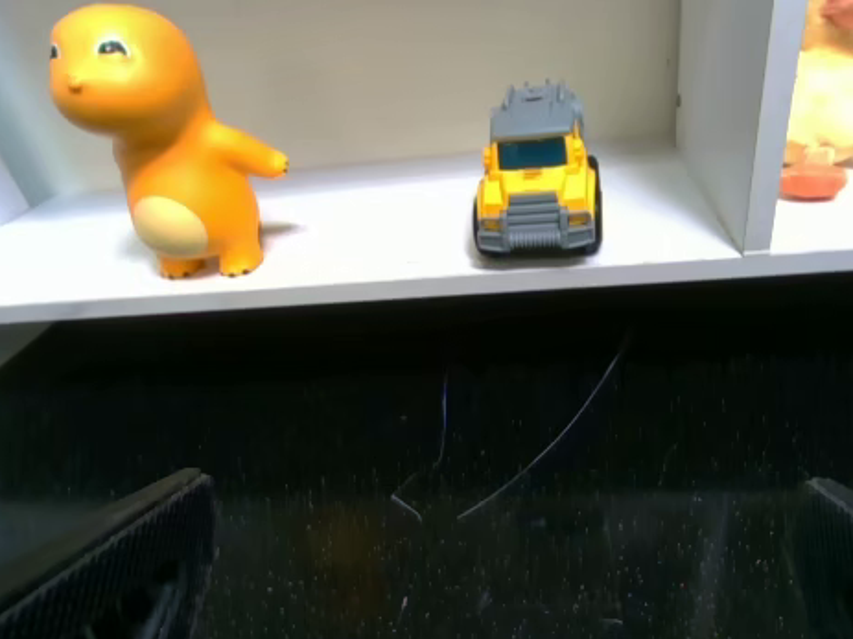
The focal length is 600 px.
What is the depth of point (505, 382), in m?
0.377
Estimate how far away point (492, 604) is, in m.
0.252
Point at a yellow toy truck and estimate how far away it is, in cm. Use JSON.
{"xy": [535, 170], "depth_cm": 28.5}
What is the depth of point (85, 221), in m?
0.452
